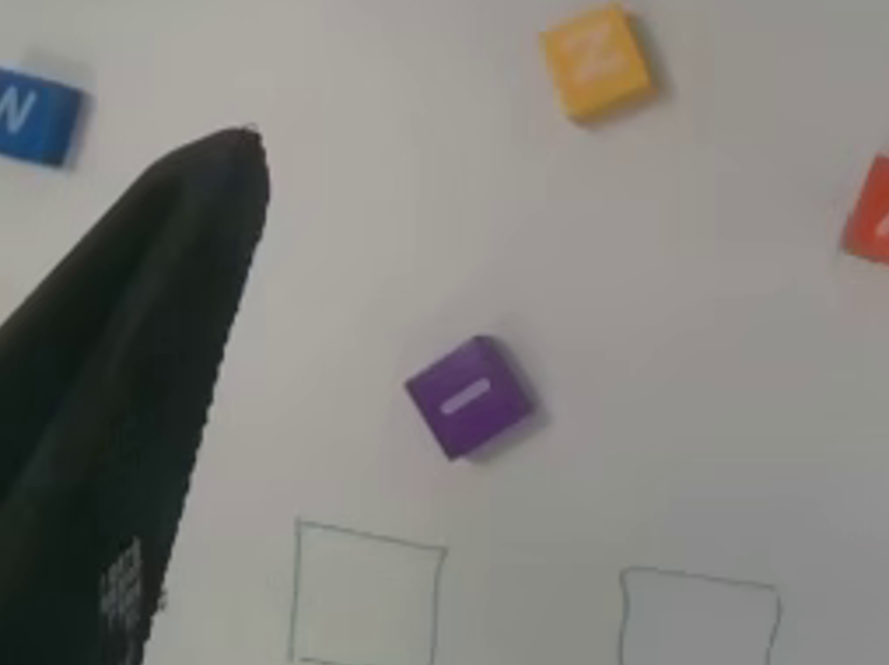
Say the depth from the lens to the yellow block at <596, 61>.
Approximately 365 mm.
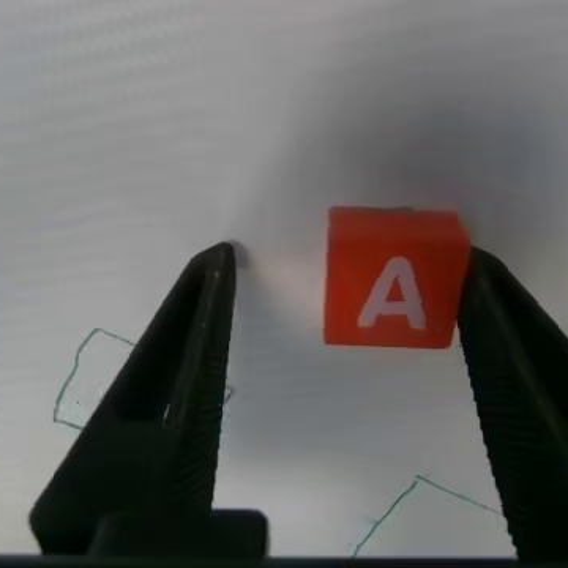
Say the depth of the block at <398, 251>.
Approximately 104 mm.
